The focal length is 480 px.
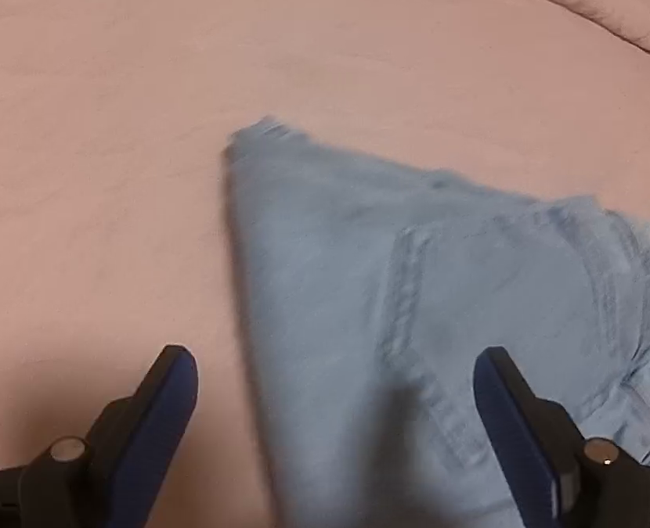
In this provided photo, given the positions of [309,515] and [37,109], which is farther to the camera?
[37,109]

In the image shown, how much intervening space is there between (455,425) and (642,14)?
74.0 centimetres

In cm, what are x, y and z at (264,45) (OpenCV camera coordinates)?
(-3.6, -12.7, 26.2)

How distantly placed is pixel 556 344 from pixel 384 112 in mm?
162

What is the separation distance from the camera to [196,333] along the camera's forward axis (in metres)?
0.167

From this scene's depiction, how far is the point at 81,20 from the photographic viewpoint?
0.224m

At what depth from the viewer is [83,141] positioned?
0.188 m

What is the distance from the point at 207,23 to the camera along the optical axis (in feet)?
0.842

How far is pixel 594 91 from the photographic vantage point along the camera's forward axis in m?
0.408

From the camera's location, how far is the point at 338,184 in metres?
0.189

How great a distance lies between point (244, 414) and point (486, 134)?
0.233 meters

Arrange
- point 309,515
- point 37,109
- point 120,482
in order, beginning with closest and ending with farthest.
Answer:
point 120,482 → point 309,515 → point 37,109

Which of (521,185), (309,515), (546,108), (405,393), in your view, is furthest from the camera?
(546,108)

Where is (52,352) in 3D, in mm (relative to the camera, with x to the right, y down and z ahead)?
(-92, 31, 144)

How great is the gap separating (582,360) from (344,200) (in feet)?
0.386

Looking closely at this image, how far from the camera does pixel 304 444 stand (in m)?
0.141

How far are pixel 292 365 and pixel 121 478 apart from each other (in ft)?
0.270

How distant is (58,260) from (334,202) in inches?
4.21

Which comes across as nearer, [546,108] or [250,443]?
[250,443]

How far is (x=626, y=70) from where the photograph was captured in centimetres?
49.4

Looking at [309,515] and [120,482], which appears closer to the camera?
[120,482]

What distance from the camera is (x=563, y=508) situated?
0.068m

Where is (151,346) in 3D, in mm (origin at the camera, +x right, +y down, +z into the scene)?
(-60, 29, 159)
